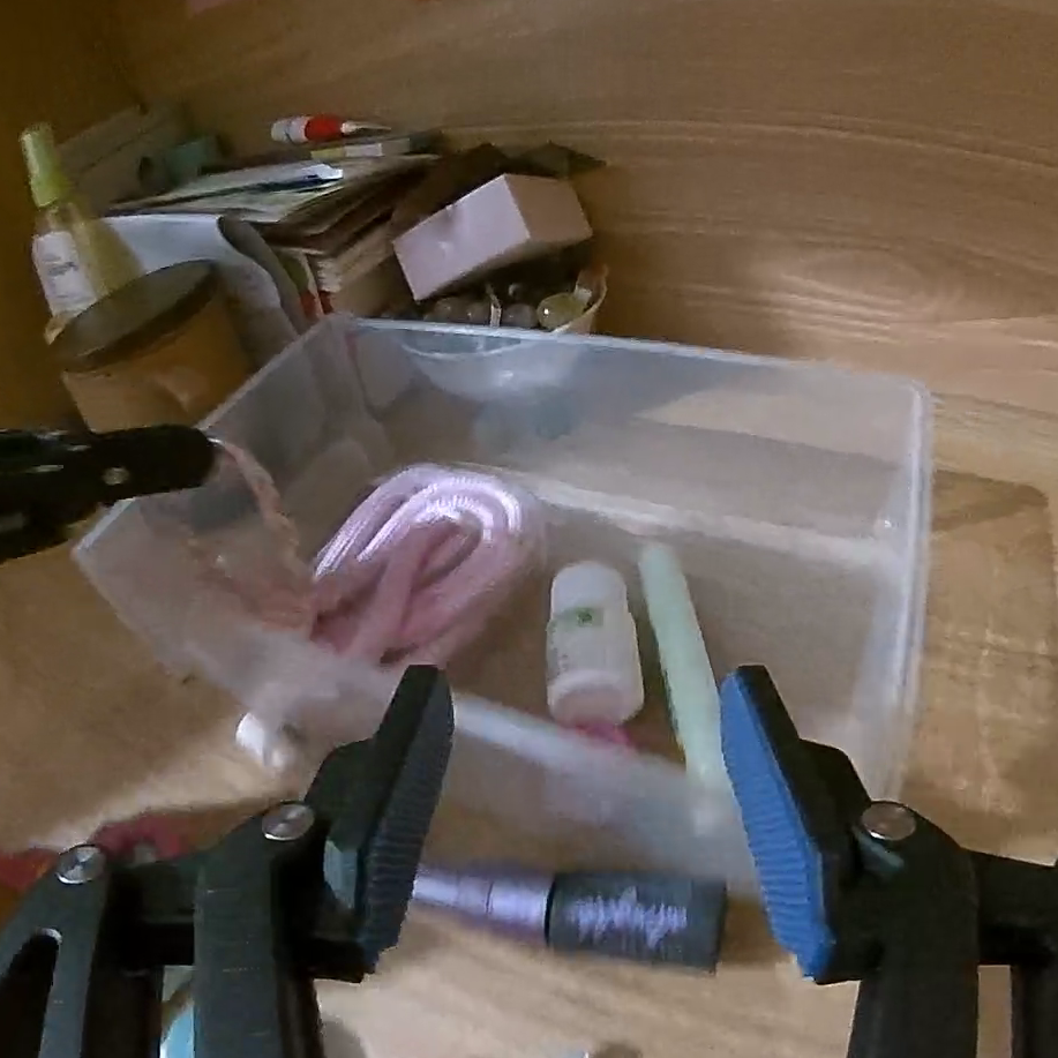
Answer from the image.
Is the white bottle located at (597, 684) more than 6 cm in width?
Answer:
Nope.
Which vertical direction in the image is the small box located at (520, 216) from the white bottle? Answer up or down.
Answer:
Up.
